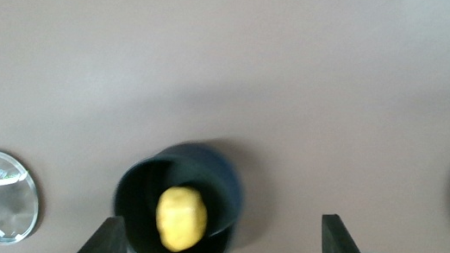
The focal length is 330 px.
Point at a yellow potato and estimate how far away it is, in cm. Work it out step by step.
Position in the image: (181, 214)
Opposite edges: (181, 187), (181, 249)
Size in the image = 249 − 187 = 62 px
Actual size ≈ 8.3 cm
Distance = focal length × actual size ÷ size in the image = 330 × 8.3 ÷ 62 = 44.2 cm
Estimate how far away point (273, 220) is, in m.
0.499
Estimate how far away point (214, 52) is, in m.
0.481
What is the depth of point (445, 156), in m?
0.437
